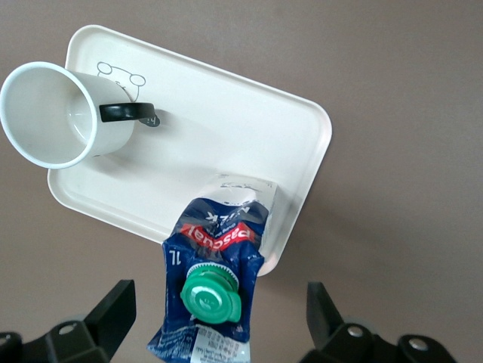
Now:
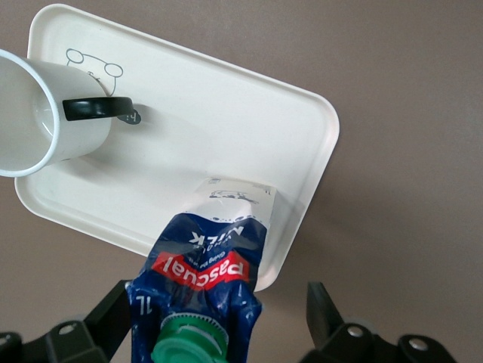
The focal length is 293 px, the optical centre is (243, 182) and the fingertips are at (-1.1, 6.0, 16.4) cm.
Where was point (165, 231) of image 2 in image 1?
[186, 210]
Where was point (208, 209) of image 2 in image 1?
[220, 195]
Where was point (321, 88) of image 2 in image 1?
[316, 97]
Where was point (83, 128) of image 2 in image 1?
[113, 129]
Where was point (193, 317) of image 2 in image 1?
[213, 266]
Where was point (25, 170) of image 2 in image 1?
[63, 164]
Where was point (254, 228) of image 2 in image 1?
[258, 208]
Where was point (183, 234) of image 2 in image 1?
[201, 213]
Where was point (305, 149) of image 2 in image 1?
[302, 149]
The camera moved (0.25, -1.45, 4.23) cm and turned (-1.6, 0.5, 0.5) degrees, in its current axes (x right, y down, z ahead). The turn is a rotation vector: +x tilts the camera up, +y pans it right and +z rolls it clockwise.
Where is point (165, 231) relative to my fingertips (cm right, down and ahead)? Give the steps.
In image 1: (186, 210)
Lens distortion: small
Corrected for the turn = (186, 210) rotated by (1.6, -0.5, -0.5) degrees = (184, 202)
Parallax in y = 202 − 231 = -29 px
Pixels from centre = 202 − 182 = 20 px
Depth = (focal length × move down − pixels from centre × move ahead) ÷ parallax = (293 × (-1.45) − 20 × 4.23) ÷ (-29) = (-424.85 − 84.6) ÷ (-29) = -509.45 ÷ (-29) = 17.6 cm
Right of the camera = (x − centre x) × depth ÷ focal length = (165 − 243) × 17.6 ÷ 293 = -4.7 cm
Down from the camera = (y − centre y) × depth ÷ focal length = (231 − 182) × 17.6 ÷ 293 = 2.9 cm
From the fingertips = (right, down, depth) − fingertips = (-4.7, 2.9, 17.6) − (-1.1, 6.0, 16.4) = (-3.6, -3.1, 1.2) cm
Between the fingers? no
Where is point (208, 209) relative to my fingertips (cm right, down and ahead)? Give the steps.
In image 1: (220, 195)
Lens distortion: small
Corrected for the turn = (220, 195) rotated by (1.6, -0.5, -0.5) degrees = (218, 187)
Parallax in y = 187 − 209 = -22 px
Pixels from centre = 187 − 182 = 5 px
Depth = (focal length × move down − pixels from centre × move ahead) ÷ parallax = (293 × (-1.45) − 5 × 4.23) ÷ (-22) = (-424.85 − 21.15) ÷ (-22) = -446 ÷ (-22) = 20.3 cm
Right of the camera = (x − centre x) × depth ÷ focal length = (208 − 243) × 20.3 ÷ 293 = -2.4 cm
Down from the camera = (y − centre y) × depth ÷ focal length = (209 − 182) × 20.3 ÷ 293 = 1.9 cm
From the fingertips = (right, down, depth) − fingertips = (-2.4, 1.9, 20.3) − (-1.1, 6.0, 16.4) = (-1.3, -4.1, 3.9) cm
Between the fingers? no
